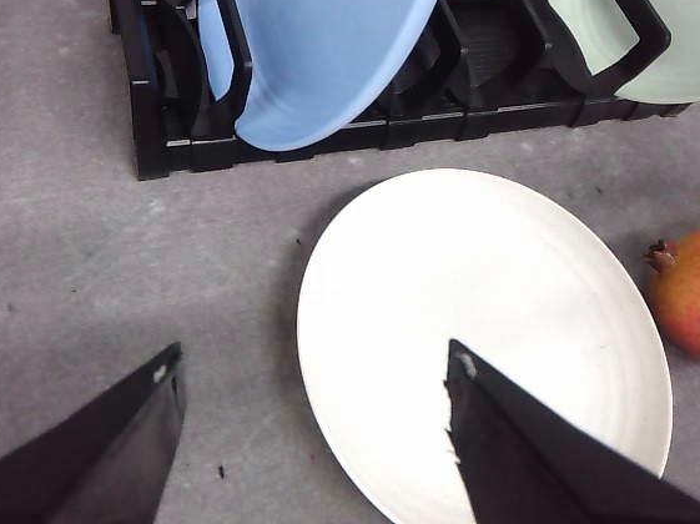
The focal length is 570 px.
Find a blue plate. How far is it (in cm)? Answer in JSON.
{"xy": [335, 0], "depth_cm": 27.6}
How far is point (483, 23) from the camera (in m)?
0.430
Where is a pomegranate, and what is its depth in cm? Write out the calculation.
Location: (673, 292)
Endpoints: (672, 242), (672, 342)
Size in pixels = 342 - 242 = 100 px
Actual size ≈ 5.9 cm
Distance from the camera = focal length × actual size / size in pixels = 570 × 5.9 / 100 = 33.6 cm
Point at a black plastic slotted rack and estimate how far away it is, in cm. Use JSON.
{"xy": [498, 53], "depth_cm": 41.8}
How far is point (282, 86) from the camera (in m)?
0.317
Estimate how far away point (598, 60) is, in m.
0.404
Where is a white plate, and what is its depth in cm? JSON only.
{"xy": [438, 256], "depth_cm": 33.4}
